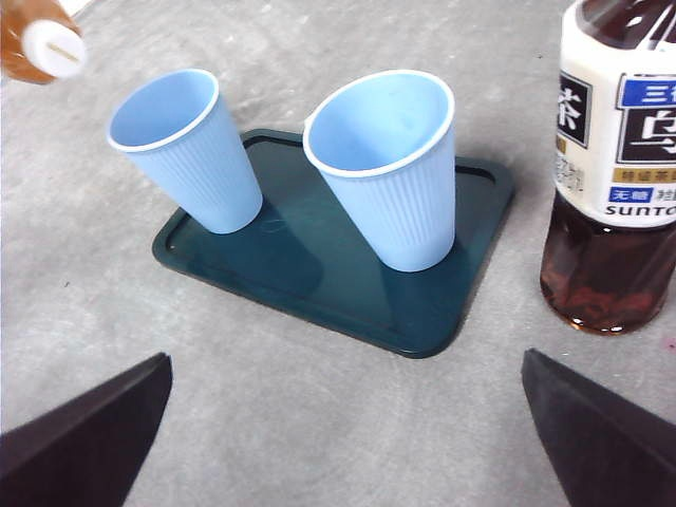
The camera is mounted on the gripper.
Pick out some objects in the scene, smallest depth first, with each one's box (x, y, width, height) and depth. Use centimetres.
dark tea bottle: [541, 0, 135, 334]; 21.2 cm
light blue cup: [303, 70, 152, 201]; 30.2 cm
orange bottle: [0, 0, 87, 84]; 32.1 cm
dark green tray: [152, 130, 361, 228]; 35.0 cm
light blue cup: [108, 69, 154, 164]; 36.2 cm

